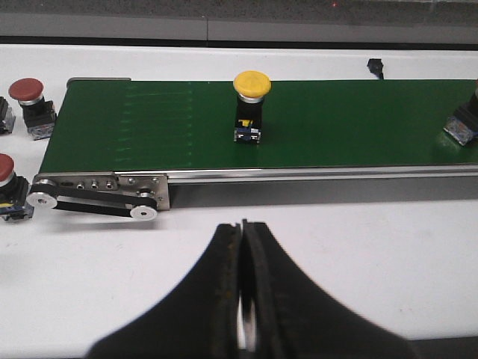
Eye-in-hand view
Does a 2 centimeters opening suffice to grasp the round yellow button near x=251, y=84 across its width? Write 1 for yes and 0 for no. 0
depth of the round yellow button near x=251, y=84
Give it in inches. I'd estimate 14.4 inches.
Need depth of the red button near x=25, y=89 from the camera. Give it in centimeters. Around 44.1 centimeters.
